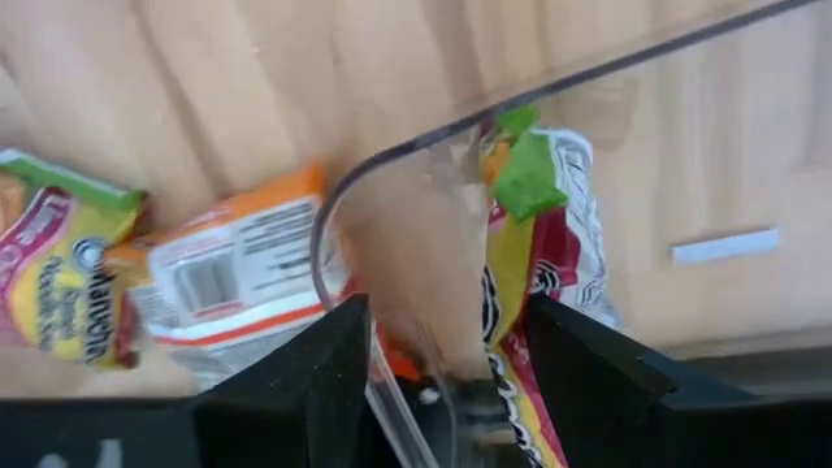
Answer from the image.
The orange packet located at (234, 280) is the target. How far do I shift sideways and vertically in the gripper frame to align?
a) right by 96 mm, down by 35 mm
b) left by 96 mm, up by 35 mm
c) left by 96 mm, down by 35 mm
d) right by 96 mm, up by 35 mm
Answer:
c
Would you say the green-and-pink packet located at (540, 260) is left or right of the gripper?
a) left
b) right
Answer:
b
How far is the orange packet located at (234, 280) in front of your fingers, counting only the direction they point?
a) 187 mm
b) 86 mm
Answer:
b
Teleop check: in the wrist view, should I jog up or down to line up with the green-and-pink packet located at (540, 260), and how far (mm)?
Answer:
Up by 14 mm.
